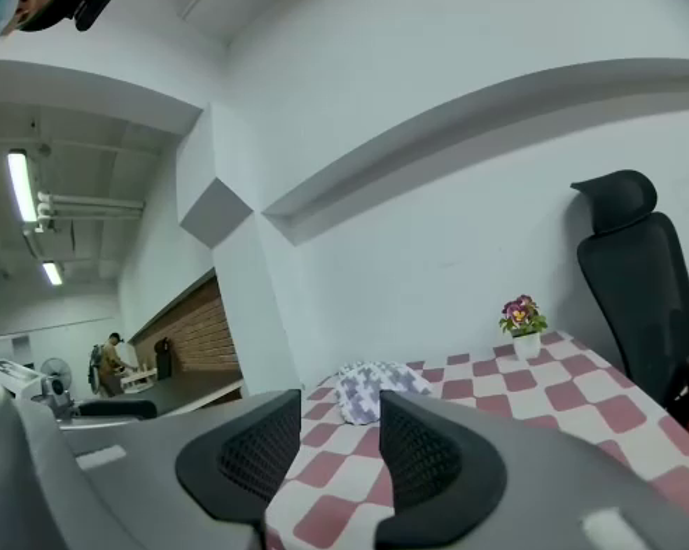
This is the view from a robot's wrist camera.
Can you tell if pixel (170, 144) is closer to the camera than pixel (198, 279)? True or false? False
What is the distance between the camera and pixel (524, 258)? 549 mm
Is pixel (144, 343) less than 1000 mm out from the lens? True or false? False
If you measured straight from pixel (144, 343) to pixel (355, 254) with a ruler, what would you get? 4393 mm
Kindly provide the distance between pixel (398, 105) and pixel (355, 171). 281 mm
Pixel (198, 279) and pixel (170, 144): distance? 1621 mm
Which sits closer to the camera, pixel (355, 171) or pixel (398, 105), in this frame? Pixel (398, 105)
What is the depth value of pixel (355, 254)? 822 mm
